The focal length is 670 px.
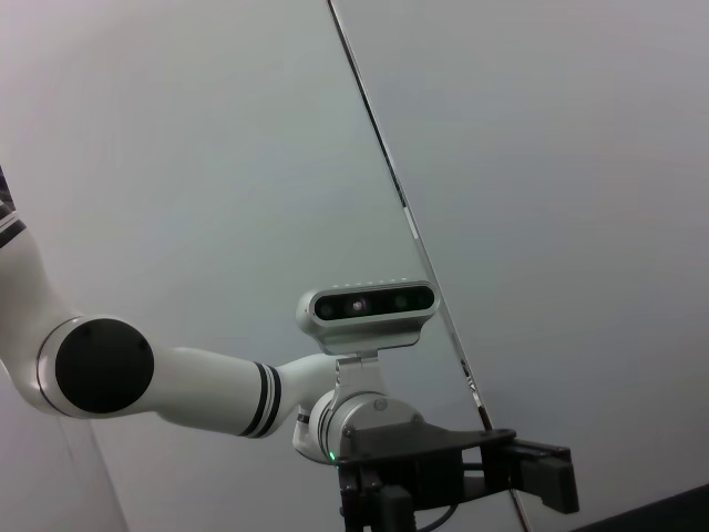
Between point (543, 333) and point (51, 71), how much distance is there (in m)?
0.58

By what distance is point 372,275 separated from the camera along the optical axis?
0.69 meters

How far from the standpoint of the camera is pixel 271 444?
26.65 inches

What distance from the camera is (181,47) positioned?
2.333 feet

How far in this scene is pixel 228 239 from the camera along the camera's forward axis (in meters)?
0.70

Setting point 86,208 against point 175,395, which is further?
point 86,208

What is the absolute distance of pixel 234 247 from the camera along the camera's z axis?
27.59 inches

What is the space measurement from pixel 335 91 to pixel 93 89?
0.26 metres

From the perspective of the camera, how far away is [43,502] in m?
0.72

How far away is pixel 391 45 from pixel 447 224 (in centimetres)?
19.4

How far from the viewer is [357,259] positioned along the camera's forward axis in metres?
0.69

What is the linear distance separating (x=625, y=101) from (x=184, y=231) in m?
0.47

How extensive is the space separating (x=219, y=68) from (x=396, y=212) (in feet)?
0.79

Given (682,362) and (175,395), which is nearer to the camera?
(175,395)

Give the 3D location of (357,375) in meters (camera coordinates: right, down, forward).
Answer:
(-0.003, 0.074, 0.464)

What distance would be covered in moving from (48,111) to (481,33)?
462mm

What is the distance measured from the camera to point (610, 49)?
26.77 inches

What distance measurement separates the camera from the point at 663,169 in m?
0.67

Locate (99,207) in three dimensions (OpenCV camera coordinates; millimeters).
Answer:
(-278, -64, 714)

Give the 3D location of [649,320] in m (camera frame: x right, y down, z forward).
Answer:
(0.281, 0.051, 0.661)
